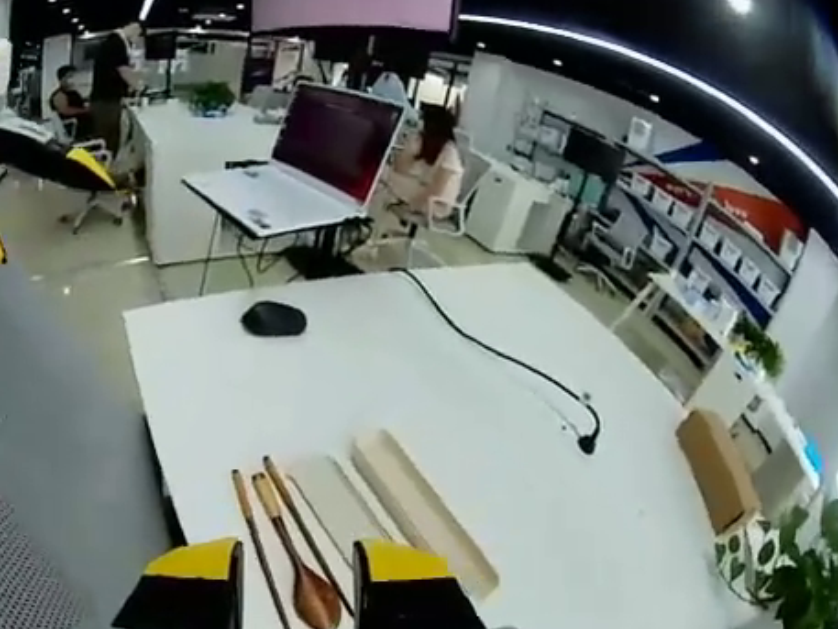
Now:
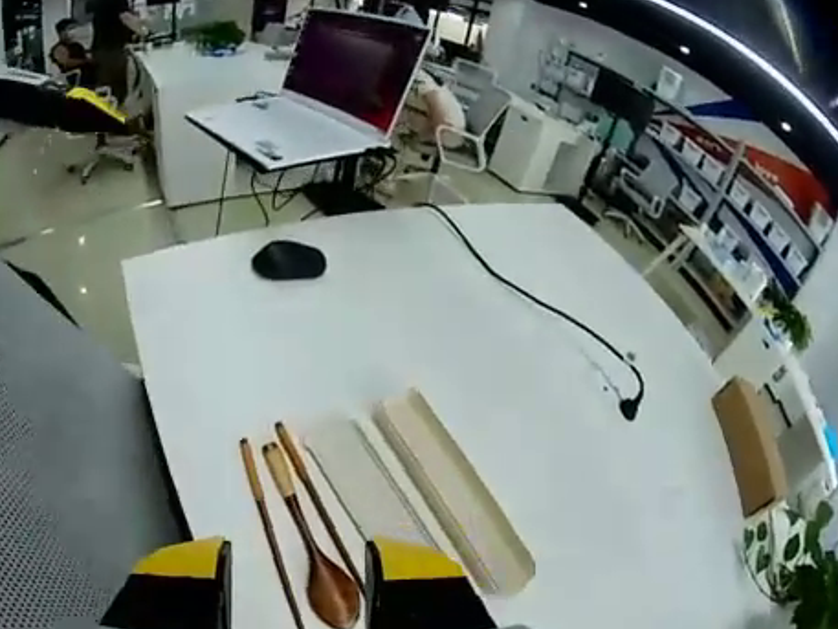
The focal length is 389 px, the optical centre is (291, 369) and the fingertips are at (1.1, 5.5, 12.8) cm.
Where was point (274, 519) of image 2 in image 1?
[262, 536]
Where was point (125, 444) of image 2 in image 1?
[129, 471]
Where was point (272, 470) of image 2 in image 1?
[260, 495]
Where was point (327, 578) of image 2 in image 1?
[310, 588]
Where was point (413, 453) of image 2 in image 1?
[385, 485]
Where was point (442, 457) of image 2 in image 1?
[411, 488]
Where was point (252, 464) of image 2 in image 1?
[242, 490]
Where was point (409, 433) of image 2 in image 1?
[381, 468]
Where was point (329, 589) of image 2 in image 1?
[312, 597]
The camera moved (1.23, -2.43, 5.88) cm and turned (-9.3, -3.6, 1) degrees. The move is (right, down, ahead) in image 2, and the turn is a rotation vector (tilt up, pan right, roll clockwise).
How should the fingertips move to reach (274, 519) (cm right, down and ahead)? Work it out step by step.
Match in image 1: (262, 536)
Lens distortion: too large to triangulate
Estimated depth ≈ 31.8 cm
Right of the camera ≈ -1.5 cm
Down from the camera ≈ 12.9 cm
From the fingertips = (right, down, depth) - fingertips = (-1.5, 12.9, 31.8) - (1.1, 5.5, 12.8) = (-2.6, 7.4, 19.0) cm
Between the fingers? no
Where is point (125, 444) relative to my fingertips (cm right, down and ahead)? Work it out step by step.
Match in image 1: (129, 471)
Lens distortion: large, but it has little effect on this depth
Without the rotation = (129, 471) rotated by (9.3, 3.6, -1) degrees = (162, 407)
Shift in x = 162 - 125 = 37 px
Pixels from centre = 162 - 291 = -129 px
Depth = (focal length × move right - pixels from centre × move ahead) / shift = (389 × 1.23 - (-129) × 5.88) / 37 = (478.47 - (-758.52)) / 37 = 1236.99 / 37 = 33.4 cm
Right of the camera ≈ -15.4 cm
Down from the camera ≈ 7.0 cm
From the fingertips = (right, down, depth) - fingertips = (-15.4, 7.0, 33.4) - (1.1, 5.5, 12.8) = (-16.5, 1.5, 20.6) cm
Between the fingers? no
